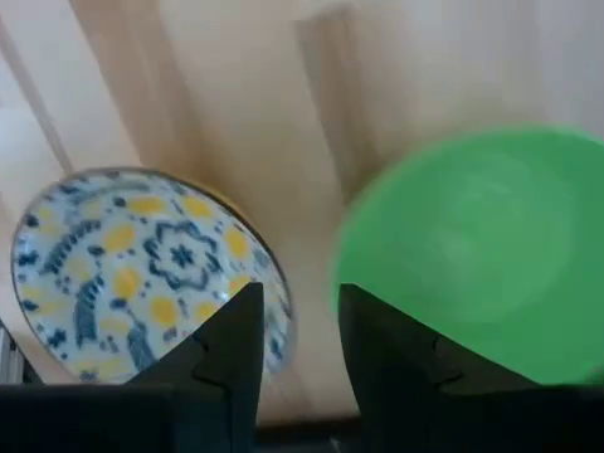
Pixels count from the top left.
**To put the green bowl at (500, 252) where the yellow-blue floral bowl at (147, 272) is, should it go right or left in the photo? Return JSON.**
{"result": "left"}

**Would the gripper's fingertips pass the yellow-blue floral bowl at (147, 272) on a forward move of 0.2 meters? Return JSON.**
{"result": true}

